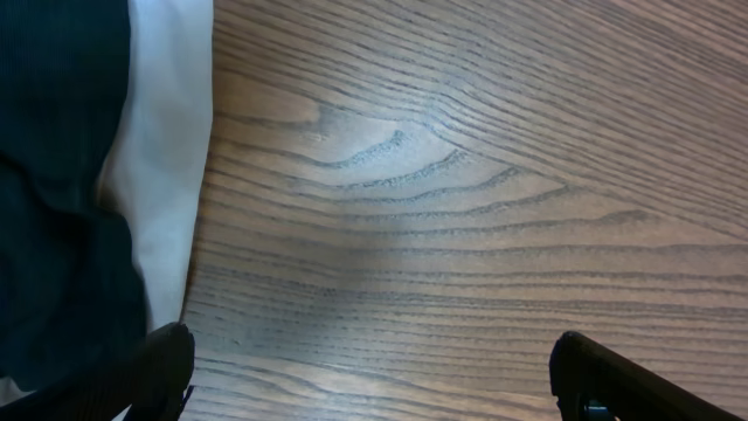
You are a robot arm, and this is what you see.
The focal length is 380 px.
Prompt: Given the gripper's current pointing direction, how far ahead of the fingertips is the black garment at (71,285)? Round it.
Response: 4cm.

Prompt: How far apart sideways are the gripper tips and the black garment at (71,285), and in what direction? Round it.
Response: 11cm to the left.

